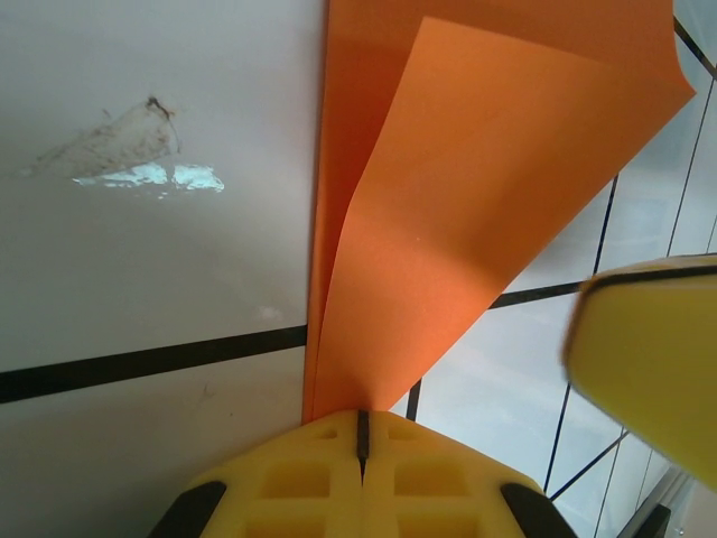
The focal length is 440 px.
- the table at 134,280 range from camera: 5.9 cm.
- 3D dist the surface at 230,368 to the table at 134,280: 2.1 cm.
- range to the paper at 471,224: 8.8 cm.
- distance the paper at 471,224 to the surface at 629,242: 13.6 cm.
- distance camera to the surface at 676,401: 5.4 cm.
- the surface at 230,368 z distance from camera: 7.2 cm.
